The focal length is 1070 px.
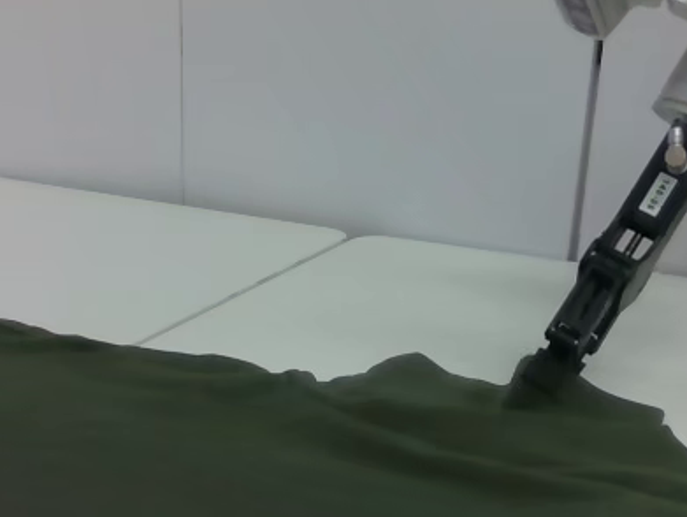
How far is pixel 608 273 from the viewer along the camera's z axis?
55.9 cm

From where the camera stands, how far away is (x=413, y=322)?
0.688 m

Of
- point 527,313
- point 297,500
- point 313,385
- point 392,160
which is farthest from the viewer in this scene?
point 392,160

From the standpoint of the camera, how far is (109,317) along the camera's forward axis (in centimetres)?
67.3

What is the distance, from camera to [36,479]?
0.448 meters

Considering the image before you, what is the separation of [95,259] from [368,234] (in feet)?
0.779

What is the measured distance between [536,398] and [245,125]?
1.498 ft

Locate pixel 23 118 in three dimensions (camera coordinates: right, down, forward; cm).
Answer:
(-30.8, -13.5, 102.3)

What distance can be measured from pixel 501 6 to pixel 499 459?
437 millimetres

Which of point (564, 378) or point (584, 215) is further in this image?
point (584, 215)

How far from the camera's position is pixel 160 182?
98.2 centimetres

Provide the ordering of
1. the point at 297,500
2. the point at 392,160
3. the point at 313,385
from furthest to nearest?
the point at 392,160, the point at 313,385, the point at 297,500

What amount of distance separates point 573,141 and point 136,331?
372 mm

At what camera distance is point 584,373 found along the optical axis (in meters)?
0.612

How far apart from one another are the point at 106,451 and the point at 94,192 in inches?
22.61

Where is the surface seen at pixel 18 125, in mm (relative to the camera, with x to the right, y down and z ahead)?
(-315, -129, 1029)

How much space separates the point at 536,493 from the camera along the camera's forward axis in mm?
460

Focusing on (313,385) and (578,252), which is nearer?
(313,385)

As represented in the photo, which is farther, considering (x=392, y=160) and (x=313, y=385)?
(x=392, y=160)

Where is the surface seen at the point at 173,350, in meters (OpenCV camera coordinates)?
(-0.097, 0.053, 0.604)

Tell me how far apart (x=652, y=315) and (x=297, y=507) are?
1.204 ft

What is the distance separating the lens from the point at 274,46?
0.902m

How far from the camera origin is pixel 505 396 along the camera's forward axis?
0.562m
